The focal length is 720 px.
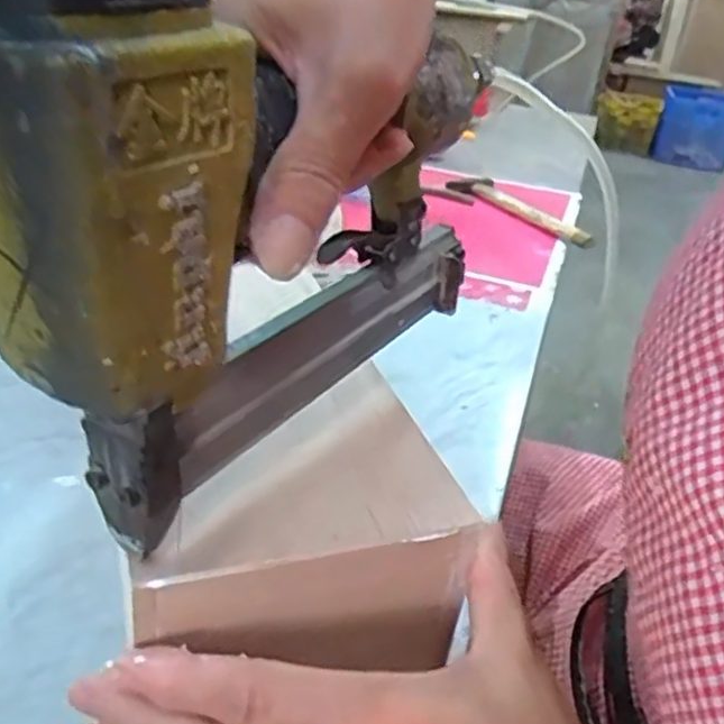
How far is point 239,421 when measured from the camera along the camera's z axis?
0.240m

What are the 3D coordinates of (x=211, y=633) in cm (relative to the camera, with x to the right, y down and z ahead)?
(-5.1, 9.2, 24.6)

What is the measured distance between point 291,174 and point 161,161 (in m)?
0.054

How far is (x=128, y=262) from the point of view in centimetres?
15.2

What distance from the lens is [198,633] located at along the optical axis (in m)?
0.245

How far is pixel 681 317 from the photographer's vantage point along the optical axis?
0.231 m

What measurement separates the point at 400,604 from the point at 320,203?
0.519ft

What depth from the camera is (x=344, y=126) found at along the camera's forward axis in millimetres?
195

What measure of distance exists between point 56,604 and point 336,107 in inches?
10.01

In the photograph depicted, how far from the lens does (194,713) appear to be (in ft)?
0.724

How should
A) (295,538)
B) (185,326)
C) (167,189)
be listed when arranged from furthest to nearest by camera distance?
(295,538)
(185,326)
(167,189)

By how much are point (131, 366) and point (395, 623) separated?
6.56 inches

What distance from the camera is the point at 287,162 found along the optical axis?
198 millimetres

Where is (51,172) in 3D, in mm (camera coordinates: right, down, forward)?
(-60, -36, 137)

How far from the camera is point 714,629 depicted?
0.157 meters

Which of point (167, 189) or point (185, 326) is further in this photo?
point (185, 326)

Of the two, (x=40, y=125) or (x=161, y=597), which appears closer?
(x=40, y=125)

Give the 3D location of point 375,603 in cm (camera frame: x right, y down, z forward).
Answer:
(0.5, 9.0, 27.0)

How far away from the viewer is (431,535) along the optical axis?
0.261m

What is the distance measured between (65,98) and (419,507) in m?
0.189

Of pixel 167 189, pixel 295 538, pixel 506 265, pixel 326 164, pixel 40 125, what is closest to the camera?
pixel 40 125

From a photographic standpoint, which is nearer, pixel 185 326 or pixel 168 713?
pixel 185 326

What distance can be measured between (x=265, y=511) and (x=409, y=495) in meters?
0.055
